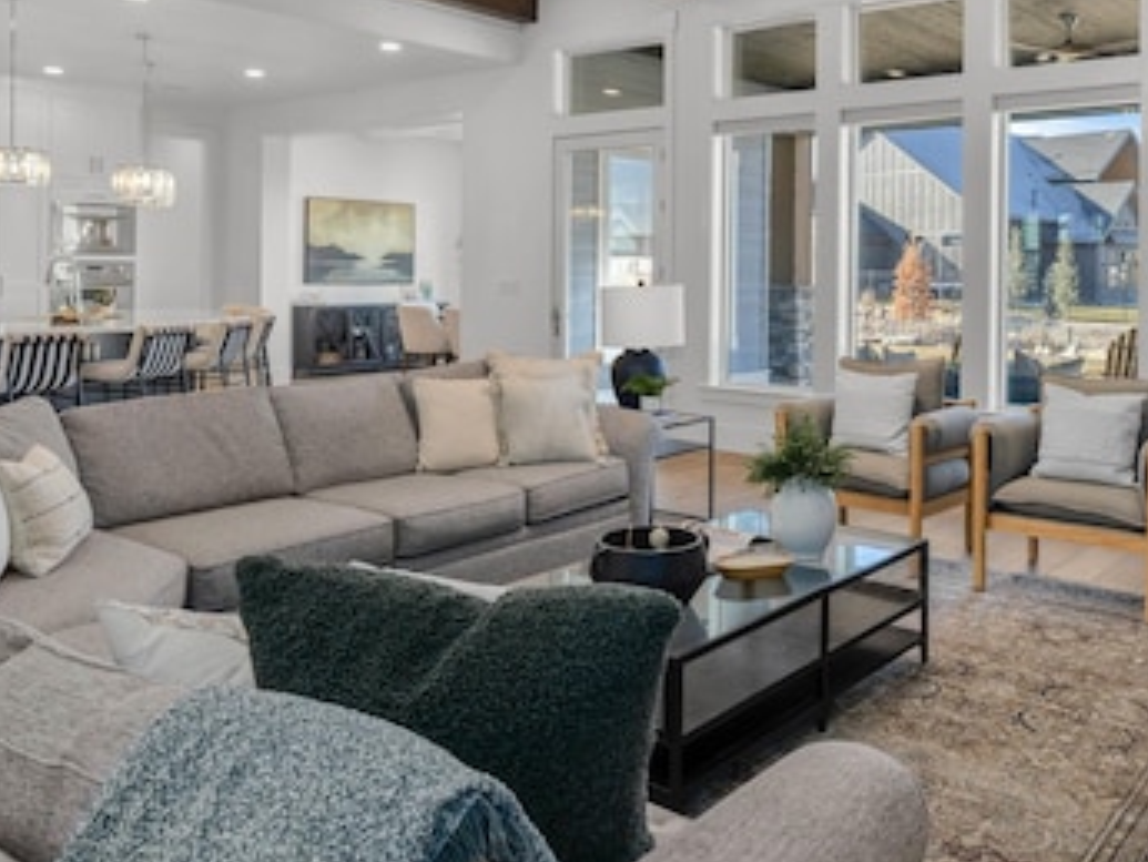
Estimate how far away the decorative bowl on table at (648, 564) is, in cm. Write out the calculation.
Endpoints: (593, 545), (709, 574)
Physical span ~ 30.7 cm
Span in pixels = sqrt((709 - 593)**2 + (574 - 545)**2) = 120 px
Focal length ~ 1100 px
Depth = focal length * physical span / span in pixels = 1100 * 30.7 / 120 = 281.4 cm
